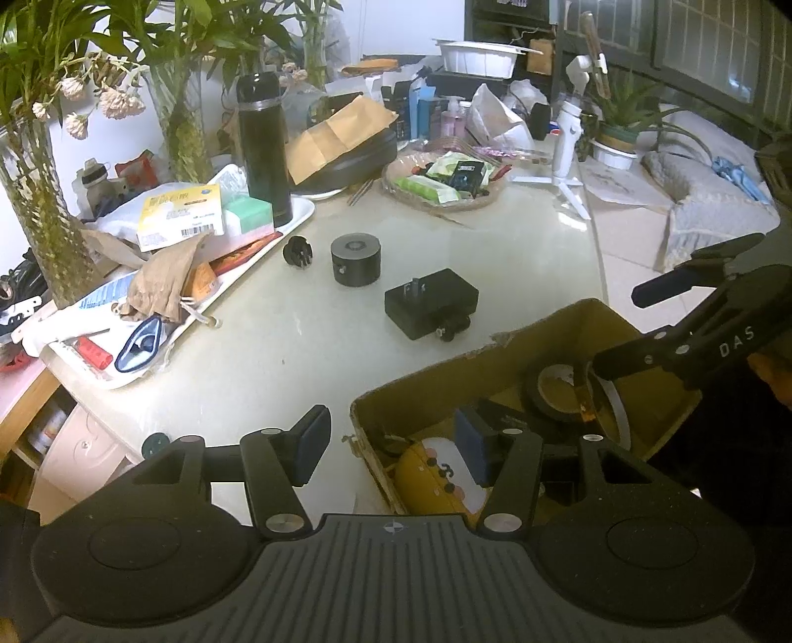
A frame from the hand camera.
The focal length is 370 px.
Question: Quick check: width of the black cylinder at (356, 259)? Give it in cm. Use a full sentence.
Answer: The physical width of the black cylinder at (356, 259) comes out to 5.6 cm.

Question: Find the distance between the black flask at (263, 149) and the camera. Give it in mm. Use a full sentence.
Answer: The black flask at (263, 149) appears at a camera distance of 450 mm.

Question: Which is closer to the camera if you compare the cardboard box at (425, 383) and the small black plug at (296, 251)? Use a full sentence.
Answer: Comparing the cardboard box at (425, 383) and the small black plug at (296, 251), the smaller distance from the camera belongs to the cardboard box.

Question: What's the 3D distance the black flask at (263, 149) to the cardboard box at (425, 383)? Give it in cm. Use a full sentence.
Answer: distance from the black flask at (263, 149) to the cardboard box at (425, 383) is roughly 41.0 cm

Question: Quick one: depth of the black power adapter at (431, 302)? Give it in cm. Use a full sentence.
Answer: The black power adapter at (431, 302) sits 35.8 cm from the camera.

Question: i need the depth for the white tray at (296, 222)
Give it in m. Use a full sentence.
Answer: From the lens, the white tray at (296, 222) is about 0.506 m away.

